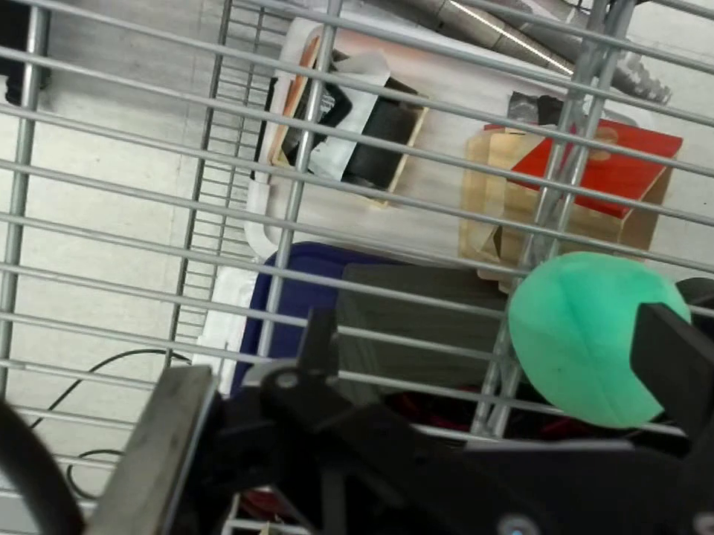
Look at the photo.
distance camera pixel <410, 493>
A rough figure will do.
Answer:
Roughly 0.08m
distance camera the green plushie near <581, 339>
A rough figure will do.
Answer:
Roughly 0.18m
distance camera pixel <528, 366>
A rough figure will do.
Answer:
Roughly 0.21m
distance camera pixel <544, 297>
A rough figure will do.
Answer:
Roughly 0.20m
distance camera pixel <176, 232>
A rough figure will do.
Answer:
Roughly 0.93m
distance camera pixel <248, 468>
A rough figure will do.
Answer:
Roughly 0.11m
